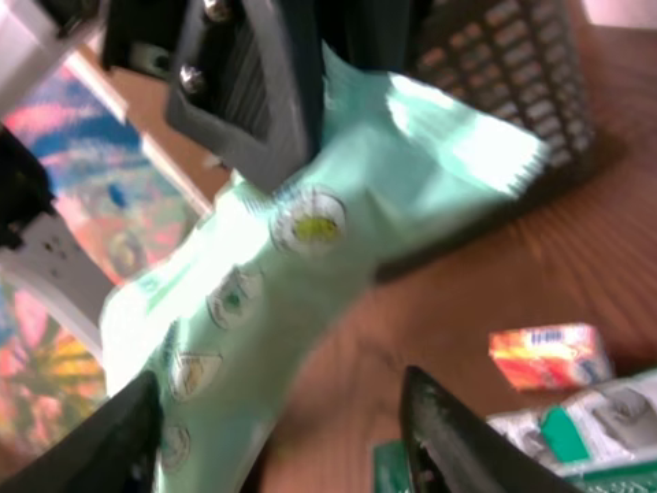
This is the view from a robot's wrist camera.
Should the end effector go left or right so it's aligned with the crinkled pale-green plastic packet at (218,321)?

Left.

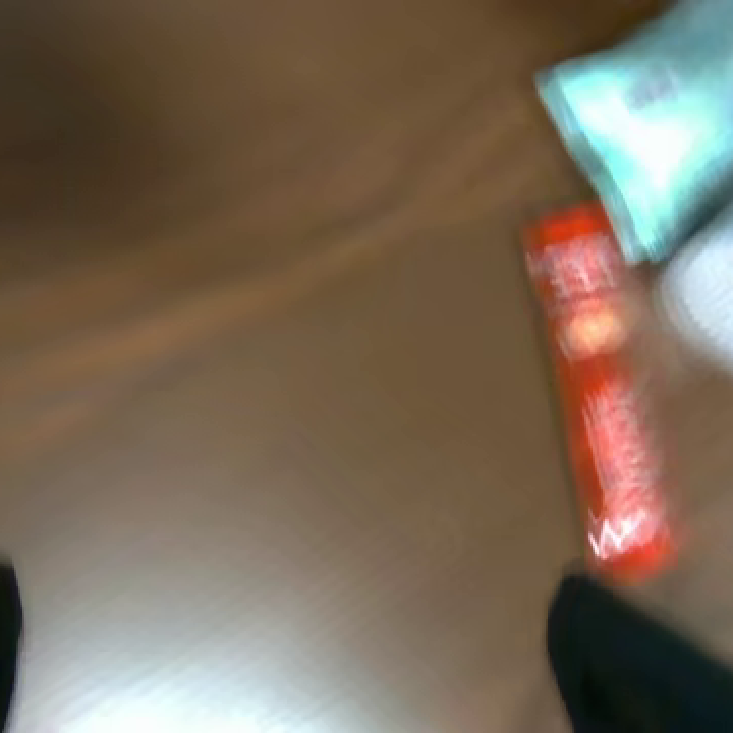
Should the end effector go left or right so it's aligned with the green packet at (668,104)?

Right.

